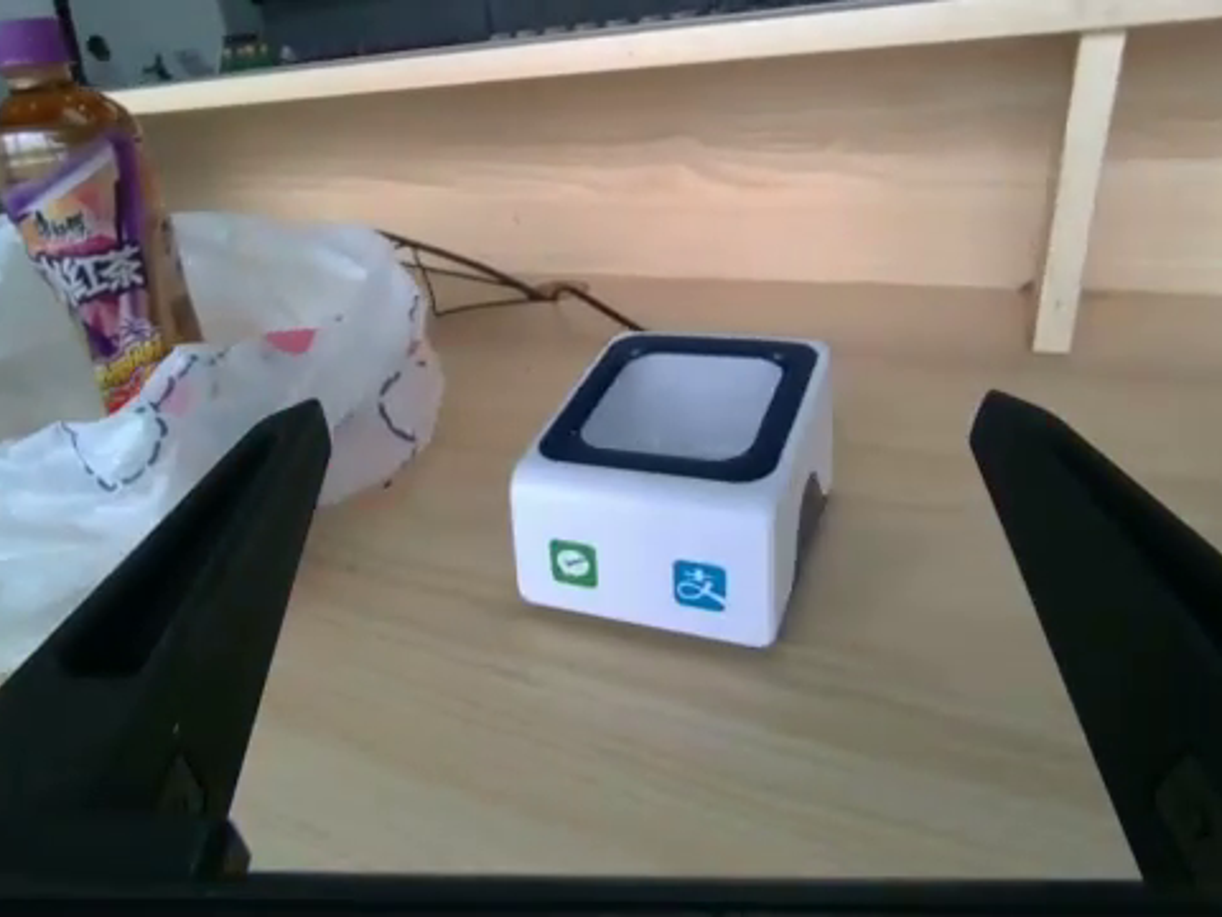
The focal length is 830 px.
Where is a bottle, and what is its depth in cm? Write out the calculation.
Pixel: (70, 169)
Edges: (19, 232), (149, 168)
Span in the image = √((149 - 19)² + (232 - 168)²) = 145 px
True span ≈ 6.2 cm
Distance from the camera = focal length × true span / span in the image = 830 × 6.2 / 145 = 35.5 cm
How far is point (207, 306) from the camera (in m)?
0.45
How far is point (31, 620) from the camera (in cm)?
27.4
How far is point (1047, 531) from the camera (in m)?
0.10
